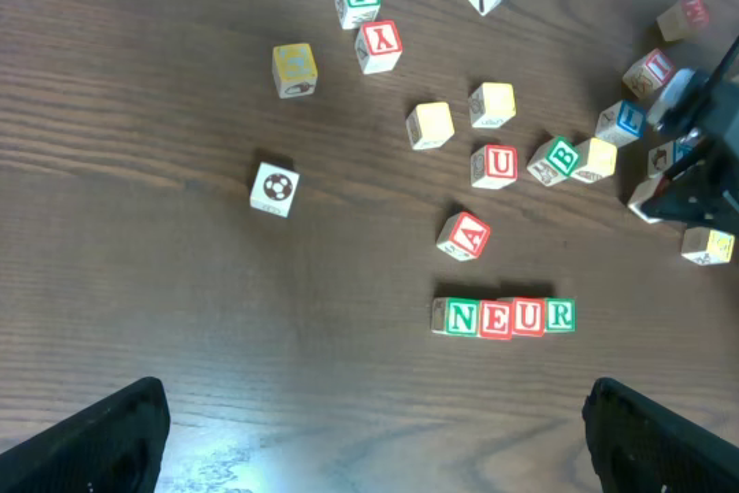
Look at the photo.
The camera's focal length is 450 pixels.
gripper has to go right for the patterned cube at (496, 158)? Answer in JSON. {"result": true}
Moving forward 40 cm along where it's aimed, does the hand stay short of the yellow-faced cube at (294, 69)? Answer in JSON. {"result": false}
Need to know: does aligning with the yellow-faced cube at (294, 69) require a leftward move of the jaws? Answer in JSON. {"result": true}
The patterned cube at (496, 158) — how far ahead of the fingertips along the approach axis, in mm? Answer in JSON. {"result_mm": 311}
